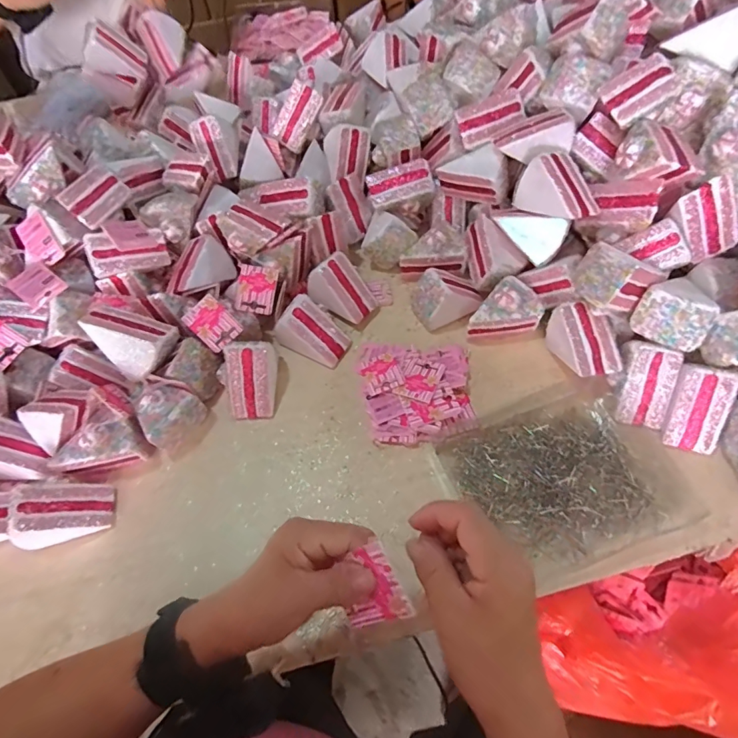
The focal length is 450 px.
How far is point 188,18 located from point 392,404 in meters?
1.47

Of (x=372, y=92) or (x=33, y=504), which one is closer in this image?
(x=33, y=504)

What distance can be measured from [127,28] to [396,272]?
27.01 inches

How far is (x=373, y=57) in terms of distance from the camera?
723 millimetres

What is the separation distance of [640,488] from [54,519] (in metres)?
0.61

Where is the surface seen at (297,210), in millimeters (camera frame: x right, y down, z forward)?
(-97, -215, 605)

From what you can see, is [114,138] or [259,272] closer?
[259,272]

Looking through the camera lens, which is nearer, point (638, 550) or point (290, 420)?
point (638, 550)

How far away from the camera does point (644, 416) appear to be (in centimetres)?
50.4

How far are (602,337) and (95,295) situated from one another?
0.62 m

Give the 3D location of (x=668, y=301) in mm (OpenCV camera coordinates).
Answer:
(312, -71, 465)

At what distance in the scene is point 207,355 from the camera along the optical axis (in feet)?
1.82

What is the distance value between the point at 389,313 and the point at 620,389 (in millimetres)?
299

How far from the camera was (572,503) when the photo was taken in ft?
1.52

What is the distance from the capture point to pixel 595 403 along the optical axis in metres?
0.53

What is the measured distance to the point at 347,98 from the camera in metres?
0.70

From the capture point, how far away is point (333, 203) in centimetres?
64.0

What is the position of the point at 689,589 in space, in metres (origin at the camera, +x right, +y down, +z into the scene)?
(0.401, 0.276, 0.558)

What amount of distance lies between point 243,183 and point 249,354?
33.7 centimetres

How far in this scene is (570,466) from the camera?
474mm

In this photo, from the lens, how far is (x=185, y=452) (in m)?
0.54

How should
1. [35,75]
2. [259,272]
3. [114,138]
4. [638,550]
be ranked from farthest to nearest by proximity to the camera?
[35,75] > [114,138] > [259,272] > [638,550]

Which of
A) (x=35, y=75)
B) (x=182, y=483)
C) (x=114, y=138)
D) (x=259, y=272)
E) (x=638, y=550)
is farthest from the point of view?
(x=35, y=75)
